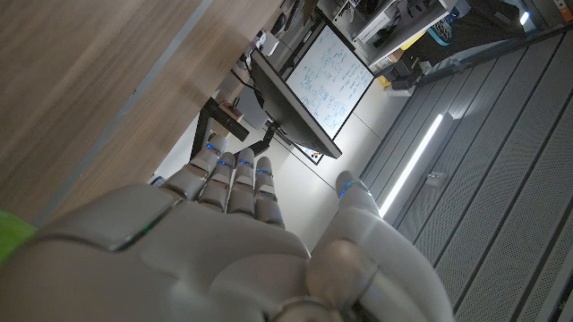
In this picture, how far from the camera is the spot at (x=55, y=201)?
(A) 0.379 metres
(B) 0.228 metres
B
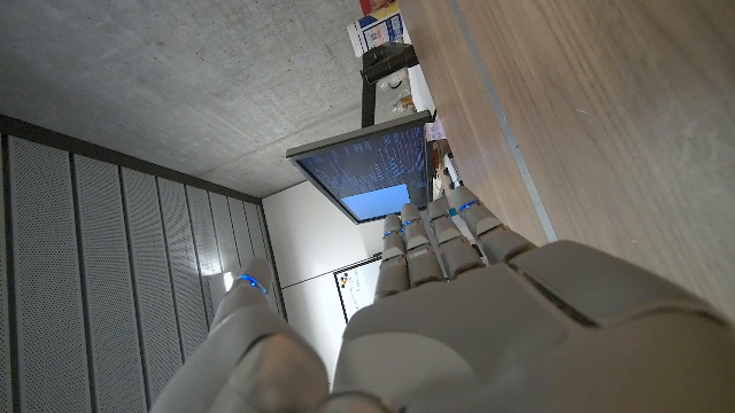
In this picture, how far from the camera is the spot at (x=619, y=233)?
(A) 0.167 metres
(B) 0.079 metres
A
